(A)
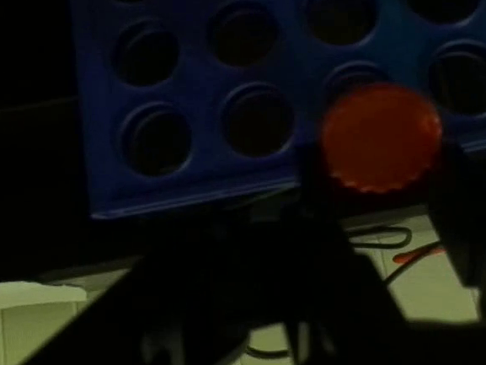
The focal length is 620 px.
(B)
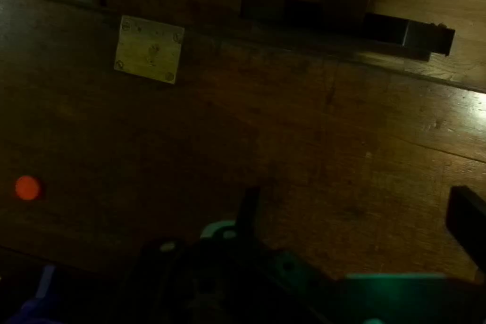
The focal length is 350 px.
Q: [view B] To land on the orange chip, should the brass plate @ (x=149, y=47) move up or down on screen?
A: Down.
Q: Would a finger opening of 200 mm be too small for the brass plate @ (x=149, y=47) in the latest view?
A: No.
